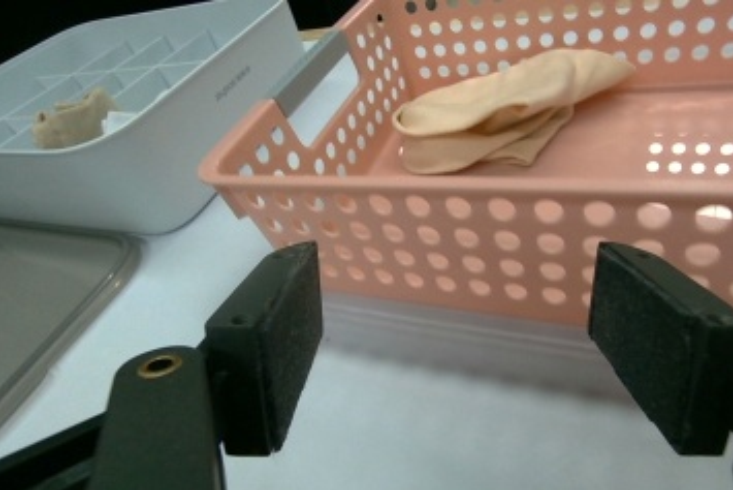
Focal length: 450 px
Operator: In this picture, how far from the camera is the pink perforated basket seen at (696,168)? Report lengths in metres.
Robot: 0.234 m, roughly.
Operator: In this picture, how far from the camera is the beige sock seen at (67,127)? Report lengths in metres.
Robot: 0.291 m, roughly.
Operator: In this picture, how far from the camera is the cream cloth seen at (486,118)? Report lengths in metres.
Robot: 0.252 m, roughly.
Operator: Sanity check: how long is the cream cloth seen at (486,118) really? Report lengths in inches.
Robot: Roughly 5.8 in at its longest.
